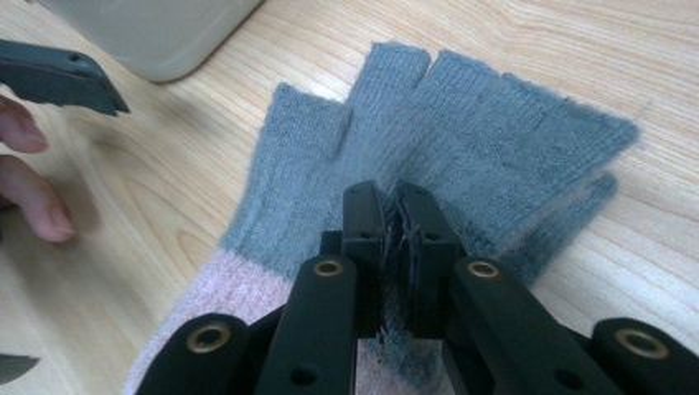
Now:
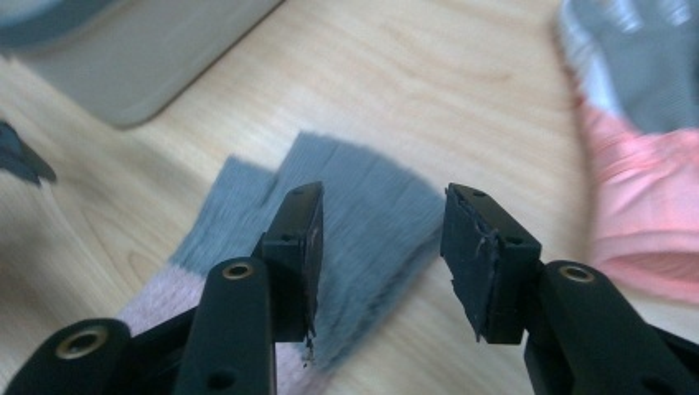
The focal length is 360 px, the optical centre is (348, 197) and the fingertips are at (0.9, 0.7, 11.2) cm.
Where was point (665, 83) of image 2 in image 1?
out of view
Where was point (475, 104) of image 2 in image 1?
[619, 33]
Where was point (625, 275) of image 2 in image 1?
out of view
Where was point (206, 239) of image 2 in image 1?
[266, 212]
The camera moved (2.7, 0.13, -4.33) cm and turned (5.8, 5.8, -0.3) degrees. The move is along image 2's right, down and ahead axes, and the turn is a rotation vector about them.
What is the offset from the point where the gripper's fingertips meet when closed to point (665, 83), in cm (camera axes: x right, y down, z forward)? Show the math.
Match in image 1: out of view, so can't triangulate
Estimated depth ≈ 17.0 cm
Right of the camera ≈ 15.1 cm
Down from the camera ≈ -5.5 cm
Offset = (right, down, depth) − fingertips = (15.1, -5.5, 17.0) − (0.9, 0.7, 11.2) = (14.2, -6.2, 5.8) cm
Between the fingers? no
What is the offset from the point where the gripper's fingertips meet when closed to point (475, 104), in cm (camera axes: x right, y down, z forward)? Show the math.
Match in image 1: (619, 33)
Lens distortion: small
Without the rotation = (619, 33) rotated by (-5.8, -5.8, 0.3) degrees = (558, 85)
Disparity in x = 558 − 475 = 83 px
Pixels from centre = 558 − 348 = 210 px
Depth = (focal length × move right − pixels from centre × move ahead) ÷ disparity = (360 × 2.7 − 210 × (-4.33)) ÷ 83 = (972 − (-909.3)) ÷ 83 = 1881.3 ÷ 83 = 22.7 cm
Right of the camera = (x − centre x) × depth ÷ focal length = (475 − 348) × 22.7 ÷ 360 = 8.0 cm
Down from the camera = (y − centre y) × depth ÷ focal length = (104 − 197) × 22.7 ÷ 360 = -5.9 cm
Offset = (right, down, depth) − fingertips = (8.0, -5.9, 22.7) − (0.9, 0.7, 11.2) = (7.1, -6.6, 11.5) cm
Between the fingers? no
